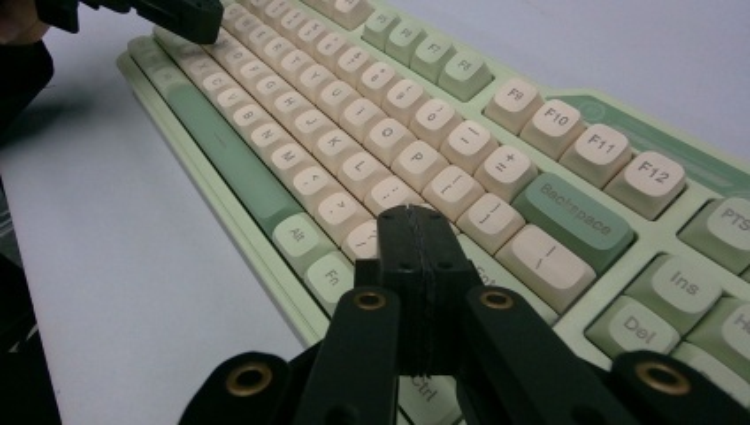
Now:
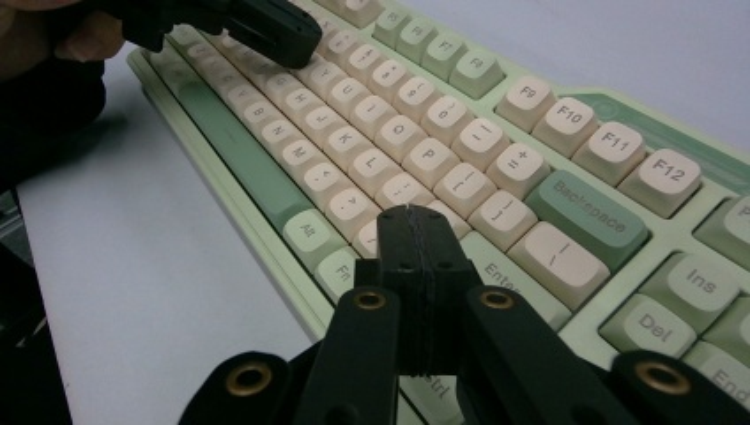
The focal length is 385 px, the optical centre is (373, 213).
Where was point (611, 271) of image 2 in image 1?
[597, 274]
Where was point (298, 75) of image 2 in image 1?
[287, 78]
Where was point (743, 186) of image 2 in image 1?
[727, 188]
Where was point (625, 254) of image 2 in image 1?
[611, 256]
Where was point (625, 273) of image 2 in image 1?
[611, 275]
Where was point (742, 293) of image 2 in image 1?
[724, 294]
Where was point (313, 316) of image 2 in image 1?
[303, 320]
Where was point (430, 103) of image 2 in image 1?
[419, 106]
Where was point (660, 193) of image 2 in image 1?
[645, 195]
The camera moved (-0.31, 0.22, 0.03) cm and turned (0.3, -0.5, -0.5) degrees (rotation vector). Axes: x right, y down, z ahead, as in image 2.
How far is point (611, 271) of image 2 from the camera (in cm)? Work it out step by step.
In image 1: (597, 274)
Lens distortion: small
Corrected for the turn = (597, 274) rotated by (-0.3, 0.5, 0.5) degrees = (601, 278)
Shift in x = 601 − 611 = -10 px
Pixels from centre = 601 − 373 = 228 px
Depth = (focal length × move right − pixels from centre × move ahead) ÷ shift = (385 × (-0.31) − 228 × 0.03) ÷ (-10) = (-119.35 − 6.84) ÷ (-10) = -126.19 ÷ (-10) = 12.6 cm
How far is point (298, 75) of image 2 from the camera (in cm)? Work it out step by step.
In image 1: (287, 78)
Lens distortion: small
Corrected for the turn = (287, 78) rotated by (-0.3, 0.5, 0.5) degrees = (292, 80)
Shift in x = 292 − 298 = -6 px, too small to triangulate
Depth ≈ 20.0 cm
